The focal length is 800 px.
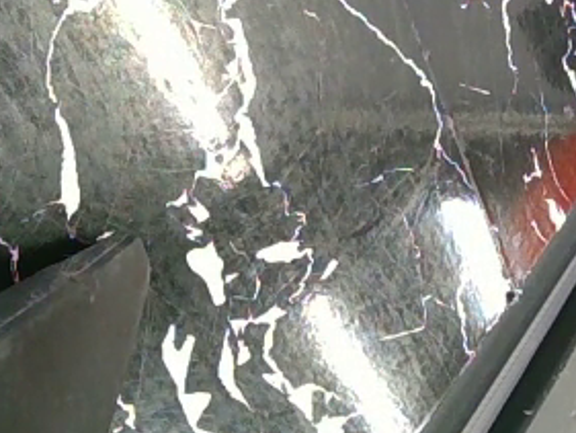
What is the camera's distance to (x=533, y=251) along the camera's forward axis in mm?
258

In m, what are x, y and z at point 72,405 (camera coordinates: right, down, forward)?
(-0.032, 0.029, 0.127)

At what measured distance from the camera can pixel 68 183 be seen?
148 millimetres

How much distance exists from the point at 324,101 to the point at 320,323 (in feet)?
0.175

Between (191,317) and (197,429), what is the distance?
25 millimetres

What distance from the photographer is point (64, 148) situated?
0.147 meters

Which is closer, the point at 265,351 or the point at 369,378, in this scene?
the point at 265,351

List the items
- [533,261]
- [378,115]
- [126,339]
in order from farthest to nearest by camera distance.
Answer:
[533,261], [378,115], [126,339]

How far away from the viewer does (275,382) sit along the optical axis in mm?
188

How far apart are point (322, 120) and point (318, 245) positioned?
30 mm

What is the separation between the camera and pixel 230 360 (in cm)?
17.9

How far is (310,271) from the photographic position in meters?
0.191

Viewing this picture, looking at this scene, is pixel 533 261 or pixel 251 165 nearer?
pixel 251 165

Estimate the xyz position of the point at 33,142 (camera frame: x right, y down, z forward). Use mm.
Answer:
(-44, -13, 143)

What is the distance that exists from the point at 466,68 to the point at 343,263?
7.0 centimetres

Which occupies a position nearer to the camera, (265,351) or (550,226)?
(265,351)

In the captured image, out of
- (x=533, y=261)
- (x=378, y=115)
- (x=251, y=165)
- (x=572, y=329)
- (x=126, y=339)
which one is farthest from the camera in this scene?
(x=572, y=329)

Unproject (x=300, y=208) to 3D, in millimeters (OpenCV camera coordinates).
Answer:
(3, -2, 187)

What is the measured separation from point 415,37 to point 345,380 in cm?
9.0

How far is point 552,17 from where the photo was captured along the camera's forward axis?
0.827 ft

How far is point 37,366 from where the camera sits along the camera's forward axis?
114 millimetres

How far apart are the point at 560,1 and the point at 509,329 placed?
0.110 m

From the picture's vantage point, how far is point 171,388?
0.169 m
